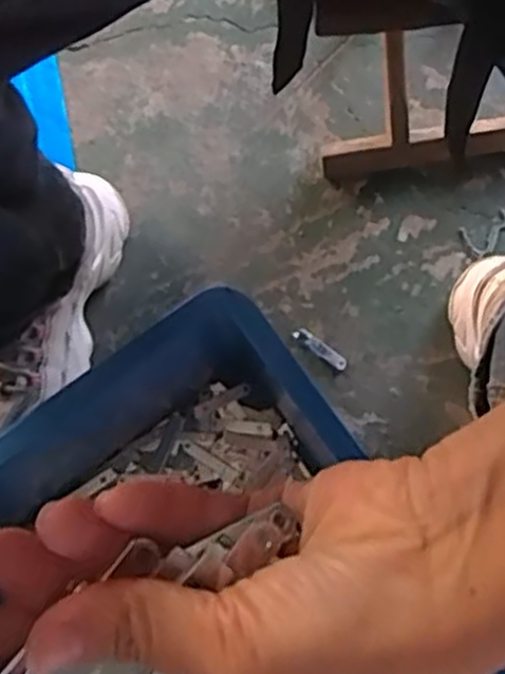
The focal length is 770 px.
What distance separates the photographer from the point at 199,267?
70.6 cm

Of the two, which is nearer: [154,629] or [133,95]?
[154,629]

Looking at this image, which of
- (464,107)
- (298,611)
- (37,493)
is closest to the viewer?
(298,611)

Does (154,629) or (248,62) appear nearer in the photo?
(154,629)

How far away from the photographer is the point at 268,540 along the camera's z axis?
0.740 feet

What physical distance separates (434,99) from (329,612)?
0.630 meters

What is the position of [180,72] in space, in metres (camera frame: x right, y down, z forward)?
(-0.073, -0.263, 0.741)

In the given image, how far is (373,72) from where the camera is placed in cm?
72.8

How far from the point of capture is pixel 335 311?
2.284 feet

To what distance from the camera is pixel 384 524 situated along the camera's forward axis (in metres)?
0.203

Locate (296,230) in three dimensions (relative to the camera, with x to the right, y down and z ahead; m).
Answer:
(0.041, -0.099, 0.709)

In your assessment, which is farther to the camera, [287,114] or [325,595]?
[287,114]

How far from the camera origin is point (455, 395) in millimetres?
680

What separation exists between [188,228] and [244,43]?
201 millimetres

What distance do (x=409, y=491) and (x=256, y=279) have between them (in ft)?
1.661

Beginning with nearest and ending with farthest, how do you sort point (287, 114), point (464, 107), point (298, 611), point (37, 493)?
point (298, 611) < point (464, 107) < point (37, 493) < point (287, 114)

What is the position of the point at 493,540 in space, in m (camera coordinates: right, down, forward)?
(0.057, 0.046, 0.193)

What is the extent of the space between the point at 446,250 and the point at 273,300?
0.166 meters

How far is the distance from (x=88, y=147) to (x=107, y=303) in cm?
15.6

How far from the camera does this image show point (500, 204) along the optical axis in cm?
70.3

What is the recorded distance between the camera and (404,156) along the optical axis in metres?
0.693

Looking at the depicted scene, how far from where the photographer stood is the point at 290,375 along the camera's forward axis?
1.578 ft

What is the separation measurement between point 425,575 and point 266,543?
4.8cm
